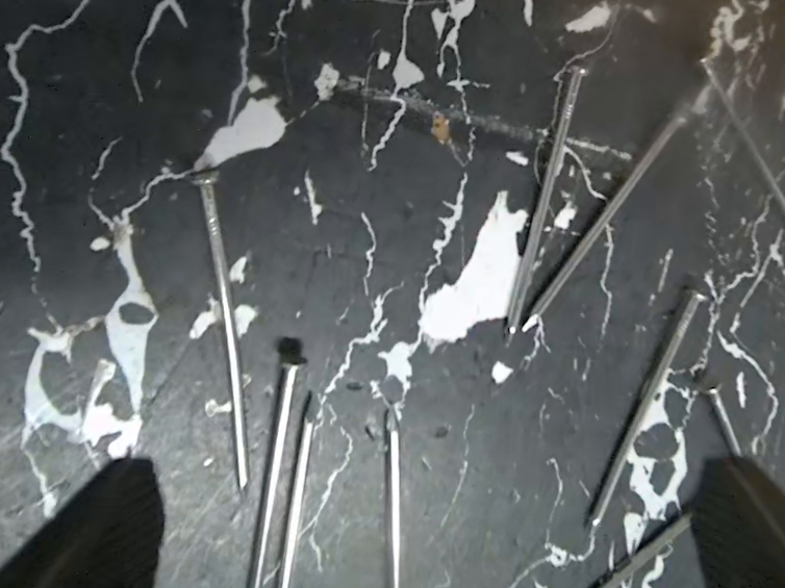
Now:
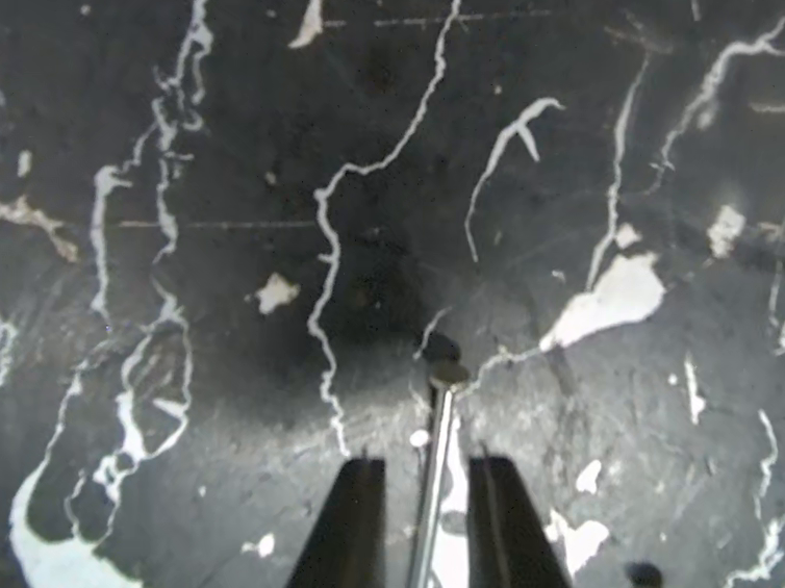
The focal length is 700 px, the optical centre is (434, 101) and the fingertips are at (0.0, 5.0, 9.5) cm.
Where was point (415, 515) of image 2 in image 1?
[96, 309]
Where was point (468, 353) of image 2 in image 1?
[137, 174]
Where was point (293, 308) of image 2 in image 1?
out of view
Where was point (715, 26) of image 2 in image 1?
out of view
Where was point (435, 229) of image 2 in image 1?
[107, 77]
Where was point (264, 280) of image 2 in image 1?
out of view
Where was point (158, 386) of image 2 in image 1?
out of view
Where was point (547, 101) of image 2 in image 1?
out of view
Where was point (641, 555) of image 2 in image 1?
[282, 330]
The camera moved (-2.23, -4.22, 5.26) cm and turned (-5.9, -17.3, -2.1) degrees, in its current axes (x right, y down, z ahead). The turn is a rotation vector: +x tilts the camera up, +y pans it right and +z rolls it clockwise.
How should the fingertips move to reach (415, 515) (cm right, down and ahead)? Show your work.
In image 1: (96, 309)
Lens distortion: small
With the camera's turn undone = (96, 309) rotated by (5.9, 17.3, 2.1) degrees = (329, 210)
Disparity in y = 210 - 515 = -305 px
Pixels from centre = 210 - 101 = 109 px
Depth = (focal length * move down - pixels from centre * move ahead) / disparity = (700 * (-4.22) - 109 * 5.26) / (-305) = (-2954 - 573.34) / (-305) = -3527.34 / (-305) = 11.6 cm
Right of the camera: about -0.3 cm
Down from the camera: about 6.5 cm
Offset = (right, down, depth) - fingertips = (-0.3, 6.5, 11.6) - (0.0, 5.0, 9.5) = (-0.3, 1.5, 2.1) cm
Would closing now pinch that exact spot? no
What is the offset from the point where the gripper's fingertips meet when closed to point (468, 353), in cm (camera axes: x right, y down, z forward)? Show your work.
In image 1: (137, 174)
Lens distortion: small
With the camera's turn undone = (137, 174) rotated by (5.9, 17.3, 2.1) degrees = (364, 92)
Disparity in y = 92 - 353 = -261 px
Pixels from centre = 92 - 101 = -9 px
Depth = (focal length * move down - pixels from centre * move ahead) / disparity = (700 * (-4.22) - (-9) * 5.26) / (-261) = (-2954 - (-47.34)) / (-261) = -2906.66 / (-261) = 11.1 cm
Right of the camera: about 0.6 cm
Down from the camera: about 3.8 cm
Offset = (right, down, depth) - fingertips = (0.6, 3.8, 11.1) - (0.0, 5.0, 9.5) = (0.6, -1.2, 1.6) cm
Would closing now pinch that exact spot? no
